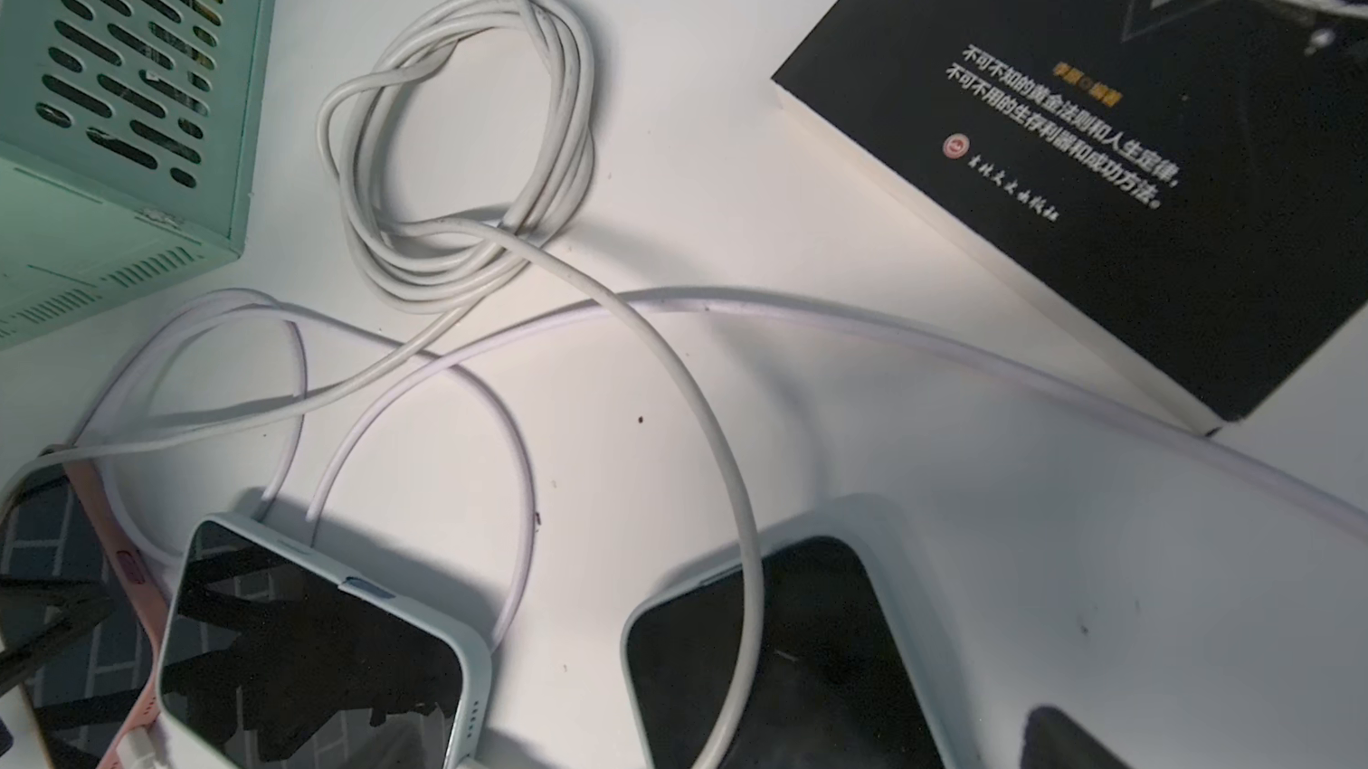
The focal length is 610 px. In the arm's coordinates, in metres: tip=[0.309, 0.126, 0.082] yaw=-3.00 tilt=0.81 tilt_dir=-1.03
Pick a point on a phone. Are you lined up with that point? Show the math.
Phone: pixel (304, 657)
Spot straight below the gripper: (807, 675)
Gap right in the image: about -0.171 m
Gap up in the image: about -0.005 m (measured parallel to the ground, though from here the point appears above the landing spot)
Image right, in the arm's axes = (cos(yaw), sin(yaw)) = (cos(-3.00), sin(-3.00)) = (-0.990, -0.141)
Image up, in the arm's axes = (-sin(yaw), cos(yaw)) = (0.141, -0.990)
Move = gap right * image right + gap up * image up = -0.171 * (-0.990, -0.141) + (-0.005) * (0.141, -0.990) = (0.169, 0.029) m
Target = tip + move = (0.309, 0.126) + (0.169, 0.029) = (0.478, 0.155) m
Distance to move = sqrt(0.169^2 + 0.029^2) = 0.171 m
Lined up (within 0.02 m)? 0.171 >= 0.02, so no
